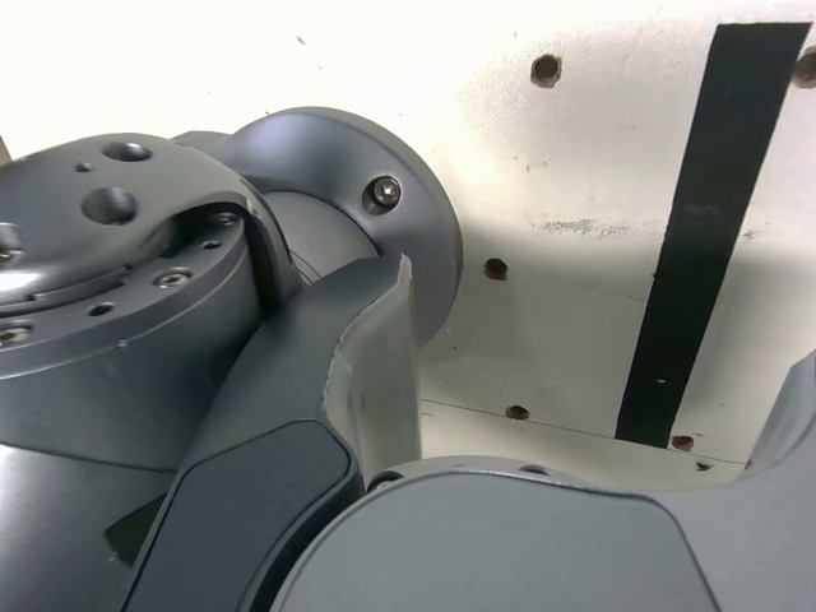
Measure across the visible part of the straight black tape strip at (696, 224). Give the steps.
Physical span ≈ 2.0 cm
Opposite edges: (670, 216), (736, 238)
Apparent span = sqrt((736 - 670)^2 + (238 - 216)^2) = 70 px
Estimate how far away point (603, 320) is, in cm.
17.9
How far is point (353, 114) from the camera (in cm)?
16.7
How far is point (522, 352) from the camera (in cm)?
19.8
